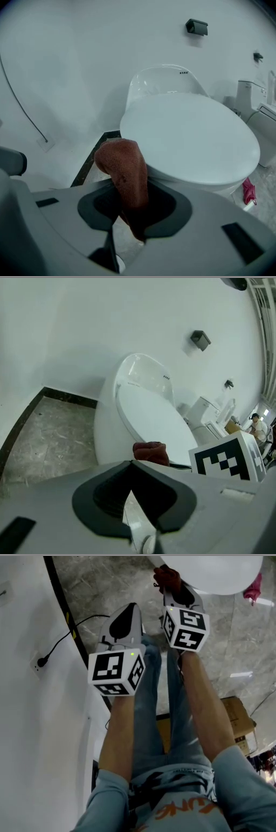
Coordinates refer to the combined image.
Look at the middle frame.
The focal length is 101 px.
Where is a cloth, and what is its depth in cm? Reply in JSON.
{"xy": [150, 452], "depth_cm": 18.2}
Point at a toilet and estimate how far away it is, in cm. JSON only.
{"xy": [145, 412], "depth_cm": 34.7}
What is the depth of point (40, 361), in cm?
53.7
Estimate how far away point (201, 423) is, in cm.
94.5
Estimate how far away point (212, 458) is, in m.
0.081
